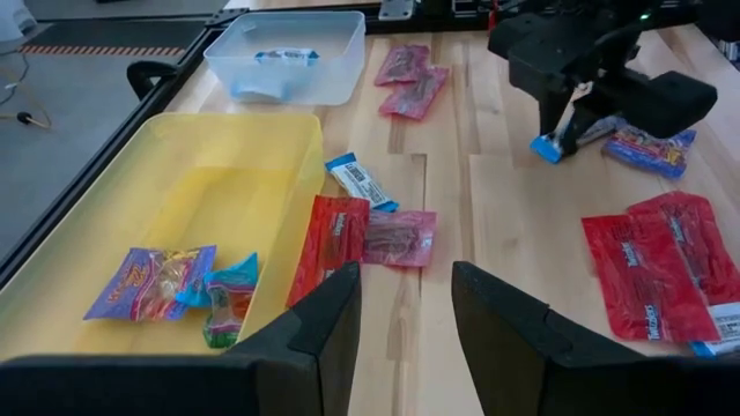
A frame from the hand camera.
In reality, the red packet @ (x=656, y=307) is 6.2cm wide.
In this photo, of the pink packet @ (x=407, y=103) and the red packet @ (x=656, y=307), the more distant one is the pink packet.
The distance of the yellow bin @ (x=212, y=180) from the pink packet @ (x=407, y=103) is about 24.0cm.
